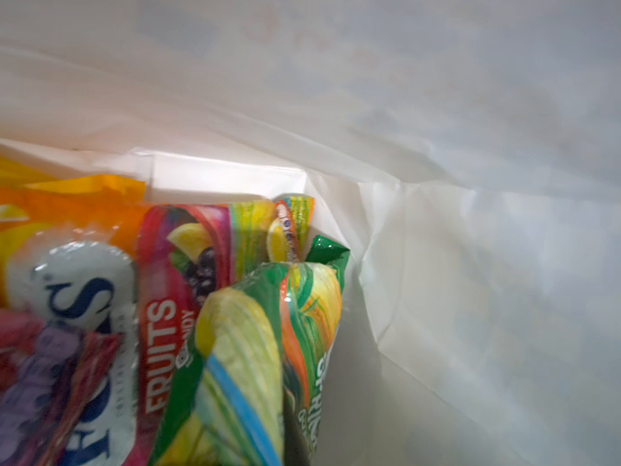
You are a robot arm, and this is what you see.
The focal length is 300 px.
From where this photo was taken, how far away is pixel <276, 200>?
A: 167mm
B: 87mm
A
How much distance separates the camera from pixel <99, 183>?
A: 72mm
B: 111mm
B
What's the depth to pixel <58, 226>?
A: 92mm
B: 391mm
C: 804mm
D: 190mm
A
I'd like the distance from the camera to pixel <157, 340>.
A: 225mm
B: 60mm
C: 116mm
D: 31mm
C
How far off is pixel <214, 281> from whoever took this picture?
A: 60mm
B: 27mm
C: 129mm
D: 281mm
C
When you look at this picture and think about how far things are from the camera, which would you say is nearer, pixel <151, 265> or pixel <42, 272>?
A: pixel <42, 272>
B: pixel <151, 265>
A
